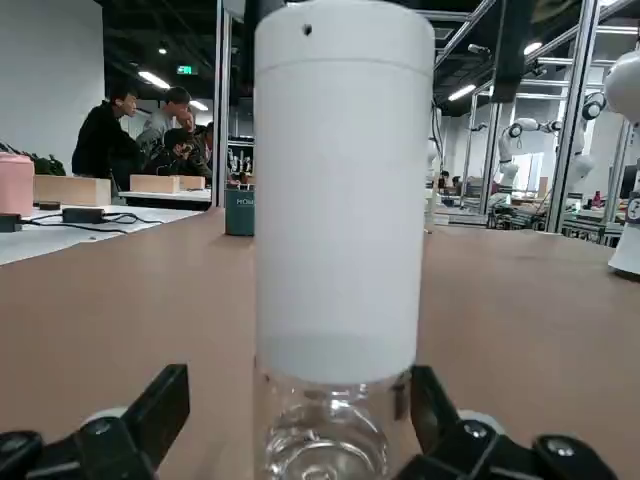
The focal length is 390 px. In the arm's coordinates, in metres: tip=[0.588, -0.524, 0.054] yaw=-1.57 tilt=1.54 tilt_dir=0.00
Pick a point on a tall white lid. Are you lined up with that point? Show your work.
Tall white lid: at (340, 179)
Going straight down, the gripper lands: below the picture
Offset right in the picture ≈ 0.010 m
Offset up in the picture ≈ -0.032 m, after correcting for the viewing angle (in raw pixels, the point is above the landing spot)
Picture right, in the arm's axes = (cos(yaw), sin(yaw)) = (cos(-1.57), sin(-1.57)) = (0.001, -1.000)
Picture up, in the arm's axes = (-sin(yaw), cos(yaw)) = (1.000, 0.001)
Move = offset right * picture right + offset up * picture up = 0.010 * (0.001, -1.000) + (-0.032) * (1.000, 0.001) = (-0.032, -0.010) m
New position = tip + move = (0.588, -0.524) + (-0.032, -0.010) = (0.556, -0.534) m
Distance to move = sqrt((-0.032)^2 + (-0.010)^2) = 0.034 m
Lined up (within 0.02 m)? 0.034 >= 0.02, so no
